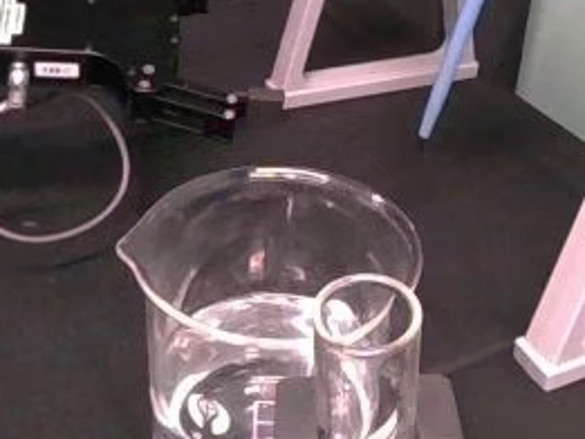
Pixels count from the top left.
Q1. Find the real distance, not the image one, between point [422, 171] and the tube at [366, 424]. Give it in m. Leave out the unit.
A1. 0.425

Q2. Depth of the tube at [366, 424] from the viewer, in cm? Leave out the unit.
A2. 14.3

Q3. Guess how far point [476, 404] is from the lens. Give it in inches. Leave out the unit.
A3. 16.1

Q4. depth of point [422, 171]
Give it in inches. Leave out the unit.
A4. 21.9

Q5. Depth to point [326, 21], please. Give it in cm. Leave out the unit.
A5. 73.2

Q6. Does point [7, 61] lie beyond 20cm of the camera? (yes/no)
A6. Yes.

